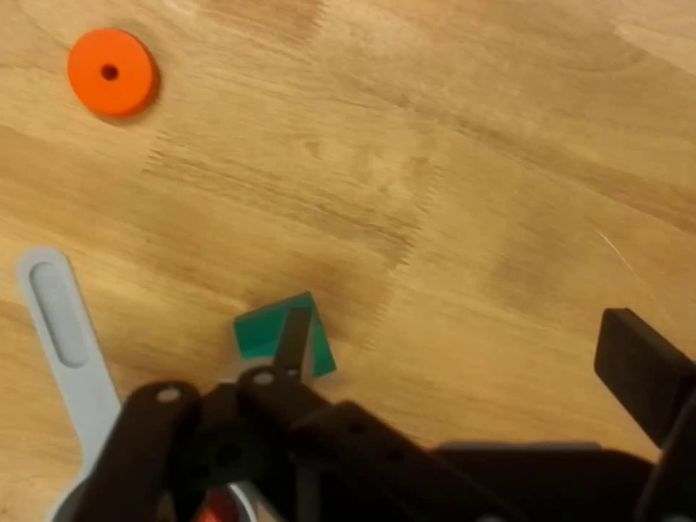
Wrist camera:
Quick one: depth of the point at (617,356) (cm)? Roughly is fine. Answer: It's 15 centimetres away.
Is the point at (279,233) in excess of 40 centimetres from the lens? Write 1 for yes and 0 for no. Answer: 0
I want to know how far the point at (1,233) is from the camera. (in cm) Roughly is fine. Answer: It's roughly 25 centimetres from the lens.
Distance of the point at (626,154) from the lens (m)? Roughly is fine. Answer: 0.28 metres, roughly.
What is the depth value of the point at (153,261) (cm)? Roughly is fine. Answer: Its depth is about 26 centimetres.
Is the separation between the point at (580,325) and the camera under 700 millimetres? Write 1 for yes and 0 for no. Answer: 1
